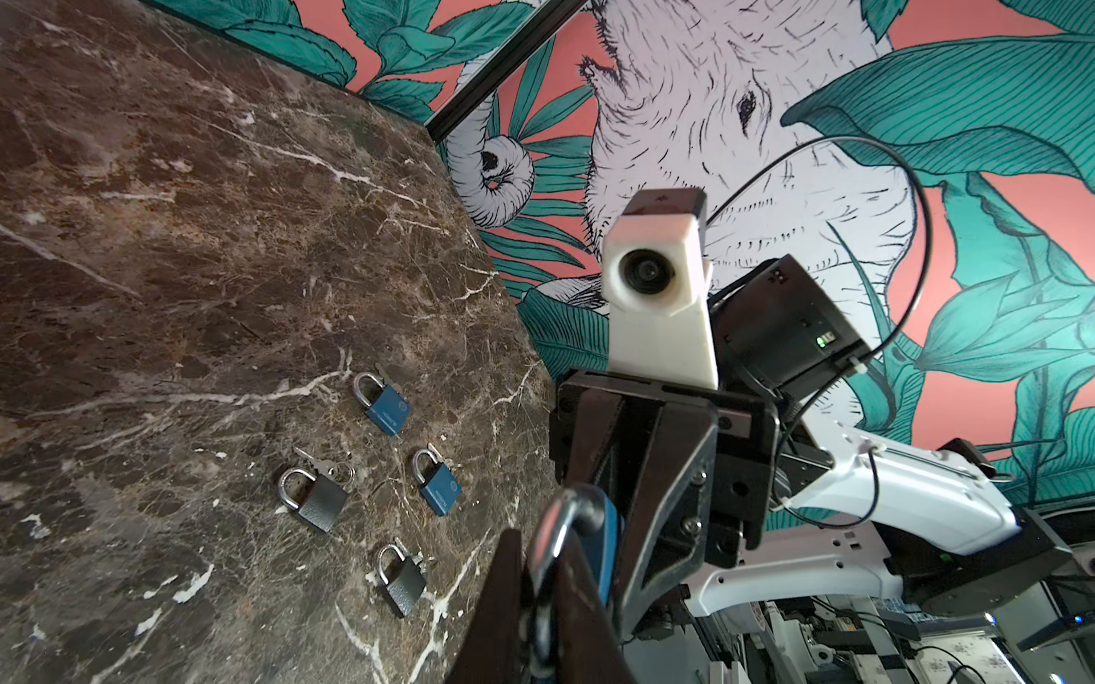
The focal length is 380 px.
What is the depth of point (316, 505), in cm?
28.8
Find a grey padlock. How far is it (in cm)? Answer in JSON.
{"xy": [405, 587], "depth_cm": 31.9}
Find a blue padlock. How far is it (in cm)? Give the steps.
Location: (439, 488)
Edges: (415, 452), (452, 507)
Size in the image = √((452 − 415)² + (507 − 452)²) = 66 px
True size ≈ 6.4 cm
Distance from the camera = focal length × true size / size in the image = 380 × 6.4 / 66 = 36.8 cm
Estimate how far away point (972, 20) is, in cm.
48.9
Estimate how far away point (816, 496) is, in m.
0.271
